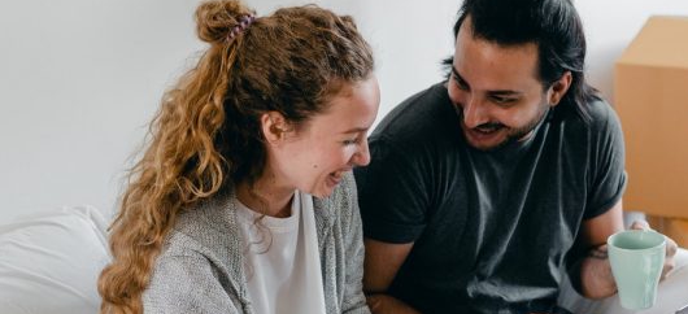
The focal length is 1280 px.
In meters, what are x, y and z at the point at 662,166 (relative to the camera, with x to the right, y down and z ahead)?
(0.69, 0.02, 2.72)

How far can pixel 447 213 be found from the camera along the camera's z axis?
1.88 meters

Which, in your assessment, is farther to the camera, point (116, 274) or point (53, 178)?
point (53, 178)

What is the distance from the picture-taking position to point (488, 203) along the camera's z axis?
191 centimetres

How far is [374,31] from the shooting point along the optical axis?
8.29 feet

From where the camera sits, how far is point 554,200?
6.45ft

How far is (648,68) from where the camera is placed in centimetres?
266

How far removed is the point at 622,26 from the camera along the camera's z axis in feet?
10.0

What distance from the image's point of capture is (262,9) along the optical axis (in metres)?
2.26

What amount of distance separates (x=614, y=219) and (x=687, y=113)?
680mm

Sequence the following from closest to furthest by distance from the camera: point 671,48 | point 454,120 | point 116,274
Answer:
point 116,274 → point 454,120 → point 671,48

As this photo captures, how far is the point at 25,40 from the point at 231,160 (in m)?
0.47

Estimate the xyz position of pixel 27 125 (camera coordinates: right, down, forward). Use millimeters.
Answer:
(-469, -47, 1920)

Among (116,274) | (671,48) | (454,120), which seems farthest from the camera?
(671,48)

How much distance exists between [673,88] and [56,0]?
4.39 feet

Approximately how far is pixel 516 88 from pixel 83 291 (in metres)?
0.66

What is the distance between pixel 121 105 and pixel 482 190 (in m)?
0.59

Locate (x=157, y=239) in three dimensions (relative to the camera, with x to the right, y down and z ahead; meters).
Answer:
(-0.22, 0.10, 1.51)

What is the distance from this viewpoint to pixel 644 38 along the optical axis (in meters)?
2.79

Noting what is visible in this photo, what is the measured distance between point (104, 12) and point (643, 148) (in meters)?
1.27

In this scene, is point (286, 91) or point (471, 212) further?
point (471, 212)

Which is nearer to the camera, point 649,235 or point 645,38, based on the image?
point 649,235

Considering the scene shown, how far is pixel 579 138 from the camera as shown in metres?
1.97
